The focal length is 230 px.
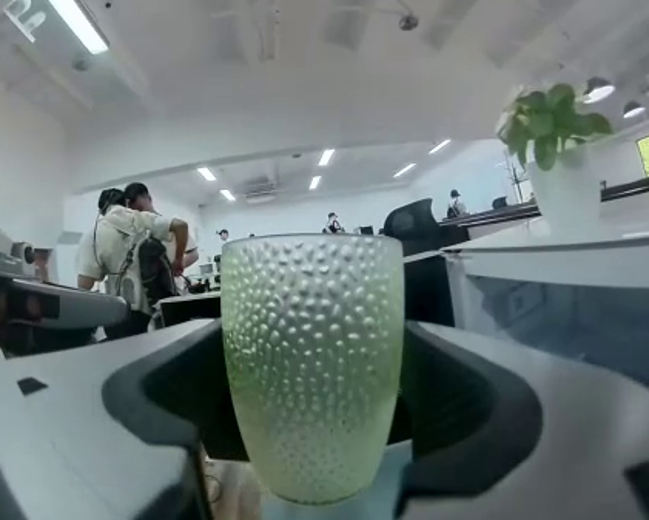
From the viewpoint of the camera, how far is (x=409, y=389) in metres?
0.08

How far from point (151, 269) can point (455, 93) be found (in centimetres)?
426.5

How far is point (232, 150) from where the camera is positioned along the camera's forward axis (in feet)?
7.64

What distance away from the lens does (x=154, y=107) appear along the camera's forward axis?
2042 mm

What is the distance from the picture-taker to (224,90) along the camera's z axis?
220.4 centimetres

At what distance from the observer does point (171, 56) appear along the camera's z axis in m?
1.70

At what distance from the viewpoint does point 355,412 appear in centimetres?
7.6

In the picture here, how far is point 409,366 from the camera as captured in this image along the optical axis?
8.3 cm

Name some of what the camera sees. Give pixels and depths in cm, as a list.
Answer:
- cup (315, 361): 6.9 cm

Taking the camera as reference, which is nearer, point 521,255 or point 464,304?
point 521,255

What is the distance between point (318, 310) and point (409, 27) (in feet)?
8.75

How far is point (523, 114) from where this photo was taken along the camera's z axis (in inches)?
6.15

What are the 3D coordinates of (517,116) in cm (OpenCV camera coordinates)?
(19.5, -13.1, 16.3)

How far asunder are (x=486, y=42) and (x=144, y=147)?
5136 millimetres

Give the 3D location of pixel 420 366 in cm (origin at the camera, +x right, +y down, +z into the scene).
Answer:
(3.3, 3.8, 7.7)

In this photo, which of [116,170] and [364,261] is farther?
[116,170]

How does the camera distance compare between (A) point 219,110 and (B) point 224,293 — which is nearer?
(B) point 224,293

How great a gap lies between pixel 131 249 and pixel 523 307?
1377mm
